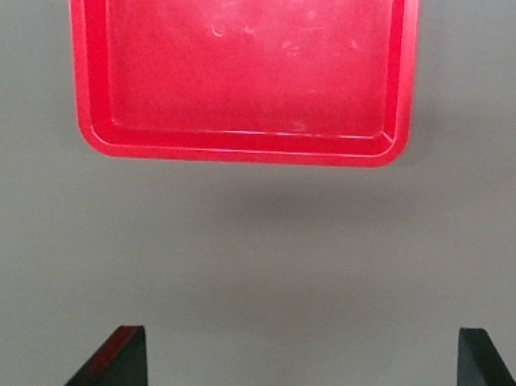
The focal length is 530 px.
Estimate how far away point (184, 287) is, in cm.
60.0
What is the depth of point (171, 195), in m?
0.574
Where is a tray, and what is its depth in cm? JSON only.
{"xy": [246, 11], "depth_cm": 53.0}
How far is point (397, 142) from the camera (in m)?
0.540
